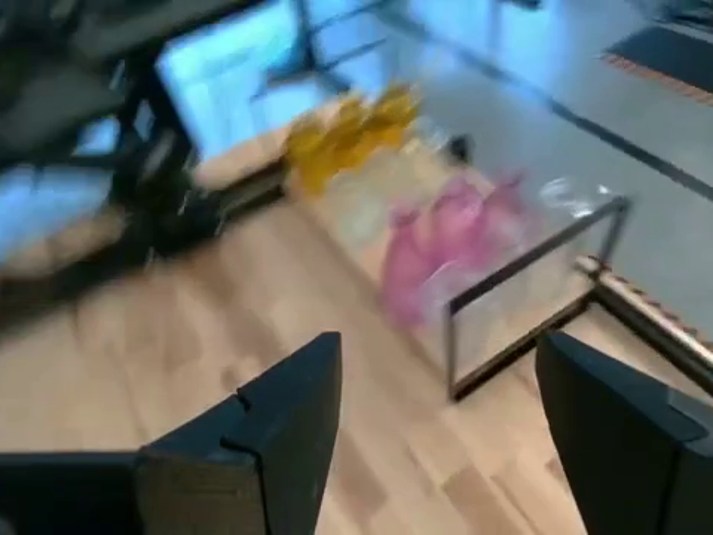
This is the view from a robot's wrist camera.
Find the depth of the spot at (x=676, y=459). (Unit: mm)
56mm
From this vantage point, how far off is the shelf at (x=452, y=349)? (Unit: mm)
414mm
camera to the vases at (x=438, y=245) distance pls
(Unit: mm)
500mm
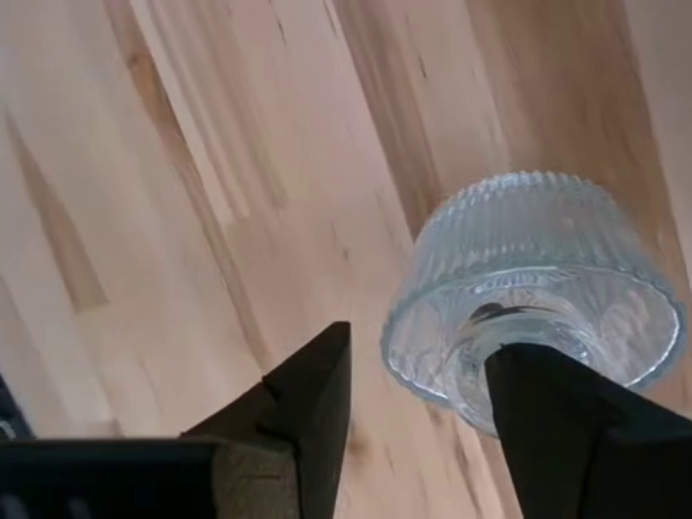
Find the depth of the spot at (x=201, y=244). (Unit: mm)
229mm
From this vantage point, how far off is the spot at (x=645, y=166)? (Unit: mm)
144mm
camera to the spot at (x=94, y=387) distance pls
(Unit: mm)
296mm
